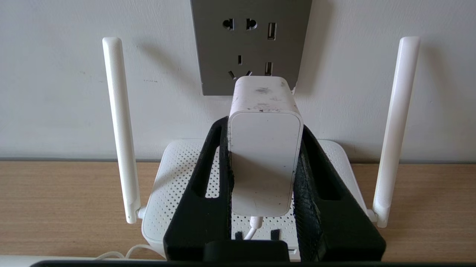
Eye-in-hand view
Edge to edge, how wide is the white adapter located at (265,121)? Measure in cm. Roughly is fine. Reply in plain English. The estimated width of the white adapter located at (265,121) is 3 cm.
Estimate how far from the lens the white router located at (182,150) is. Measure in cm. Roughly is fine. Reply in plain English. From the viewpoint of this photo, the white router located at (182,150) is 26 cm away.
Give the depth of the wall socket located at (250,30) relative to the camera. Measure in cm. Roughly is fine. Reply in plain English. Measured from the camera, the wall socket located at (250,30) is 17 cm away.
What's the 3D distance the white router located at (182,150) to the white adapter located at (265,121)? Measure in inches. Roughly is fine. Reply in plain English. The distance of the white router located at (182,150) from the white adapter located at (265,121) is about 7 in.
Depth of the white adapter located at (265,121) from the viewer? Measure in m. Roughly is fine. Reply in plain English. The white adapter located at (265,121) appears at a camera distance of 0.09 m.
